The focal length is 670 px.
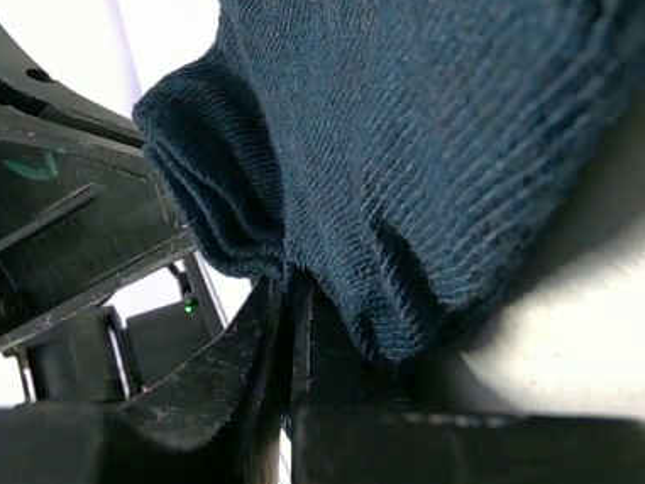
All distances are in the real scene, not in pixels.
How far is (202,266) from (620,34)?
51.2 cm

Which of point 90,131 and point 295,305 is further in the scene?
point 90,131

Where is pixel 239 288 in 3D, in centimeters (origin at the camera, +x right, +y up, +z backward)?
(-5.7, -3.2, -46.0)

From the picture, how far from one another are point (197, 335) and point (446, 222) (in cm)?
45.6

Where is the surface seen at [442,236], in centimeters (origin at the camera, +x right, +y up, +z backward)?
(1.6, 0.1, -8.8)

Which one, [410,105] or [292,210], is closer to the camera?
[410,105]

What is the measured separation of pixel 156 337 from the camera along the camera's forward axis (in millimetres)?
520

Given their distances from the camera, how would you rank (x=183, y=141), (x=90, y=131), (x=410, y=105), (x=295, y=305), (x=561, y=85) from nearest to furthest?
(x=561, y=85)
(x=410, y=105)
(x=295, y=305)
(x=183, y=141)
(x=90, y=131)

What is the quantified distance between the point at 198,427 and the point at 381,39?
0.174 feet

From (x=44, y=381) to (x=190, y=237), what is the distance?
0.383 metres

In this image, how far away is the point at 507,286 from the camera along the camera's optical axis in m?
0.089

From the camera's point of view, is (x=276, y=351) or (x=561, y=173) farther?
(x=276, y=351)

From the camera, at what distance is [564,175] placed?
68 mm

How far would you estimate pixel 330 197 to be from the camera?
0.380 ft

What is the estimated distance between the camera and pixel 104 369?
1.636 feet

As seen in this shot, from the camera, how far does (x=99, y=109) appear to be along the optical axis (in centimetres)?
18.3

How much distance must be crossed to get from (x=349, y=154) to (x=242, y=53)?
0.045 meters

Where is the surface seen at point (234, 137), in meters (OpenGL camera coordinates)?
(-0.019, 0.023, -0.147)

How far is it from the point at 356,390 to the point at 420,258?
0.072 ft

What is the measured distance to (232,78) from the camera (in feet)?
0.479

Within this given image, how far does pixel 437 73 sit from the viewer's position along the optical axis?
0.077m

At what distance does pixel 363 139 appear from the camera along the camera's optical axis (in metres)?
0.099

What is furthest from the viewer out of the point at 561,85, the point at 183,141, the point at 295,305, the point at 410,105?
the point at 183,141
